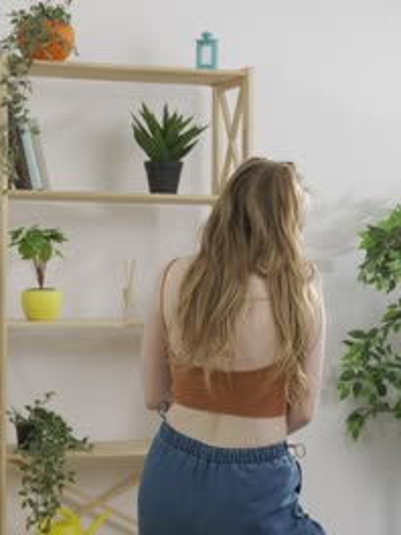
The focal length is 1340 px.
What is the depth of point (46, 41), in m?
4.387
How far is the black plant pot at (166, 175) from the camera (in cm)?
455.9
